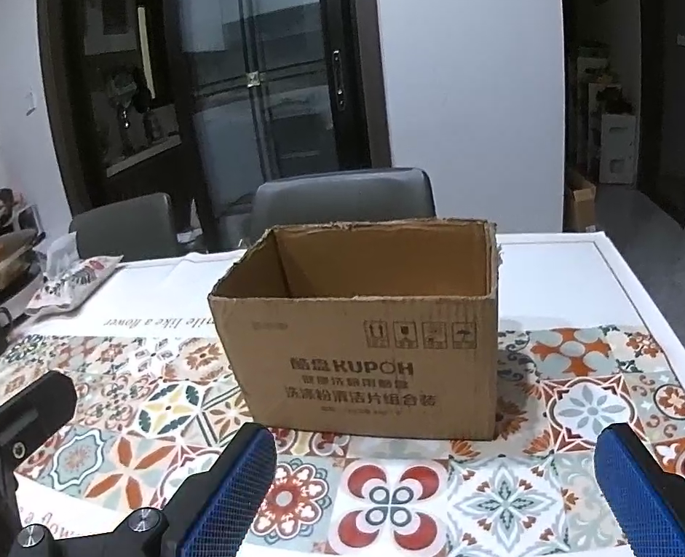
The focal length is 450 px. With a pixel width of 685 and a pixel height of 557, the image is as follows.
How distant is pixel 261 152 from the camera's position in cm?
170.8

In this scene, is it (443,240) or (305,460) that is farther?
(443,240)

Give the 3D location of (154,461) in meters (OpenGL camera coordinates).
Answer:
(-0.201, -0.180, -0.407)

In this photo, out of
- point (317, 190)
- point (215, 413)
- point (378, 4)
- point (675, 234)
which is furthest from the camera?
point (675, 234)

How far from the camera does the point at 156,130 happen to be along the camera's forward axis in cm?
320.3

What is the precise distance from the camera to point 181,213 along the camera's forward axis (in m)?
2.77

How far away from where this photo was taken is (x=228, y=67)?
5.130 ft

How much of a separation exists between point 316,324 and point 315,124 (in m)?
1.41

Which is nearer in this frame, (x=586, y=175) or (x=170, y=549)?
(x=170, y=549)

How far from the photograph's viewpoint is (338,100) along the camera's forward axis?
151.7 cm

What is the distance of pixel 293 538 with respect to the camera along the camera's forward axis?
30.9 centimetres

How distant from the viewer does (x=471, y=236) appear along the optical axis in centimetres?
41.6

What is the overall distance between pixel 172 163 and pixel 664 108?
3387mm

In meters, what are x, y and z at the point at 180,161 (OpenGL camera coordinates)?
(-1.100, 0.767, -2.779)

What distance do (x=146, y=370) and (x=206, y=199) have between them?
138.4 cm

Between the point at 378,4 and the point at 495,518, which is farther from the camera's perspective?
the point at 378,4

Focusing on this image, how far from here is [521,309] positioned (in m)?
0.53

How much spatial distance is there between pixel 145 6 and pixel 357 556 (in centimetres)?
409.9

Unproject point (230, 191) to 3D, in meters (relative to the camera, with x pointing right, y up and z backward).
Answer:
(-0.478, 0.359, -1.823)

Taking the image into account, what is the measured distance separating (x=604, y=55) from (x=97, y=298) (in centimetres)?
414.8

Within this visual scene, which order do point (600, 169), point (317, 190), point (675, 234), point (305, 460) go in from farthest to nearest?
point (600, 169)
point (675, 234)
point (317, 190)
point (305, 460)

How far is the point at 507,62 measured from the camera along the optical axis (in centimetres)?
124.7

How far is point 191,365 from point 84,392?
0.565 ft
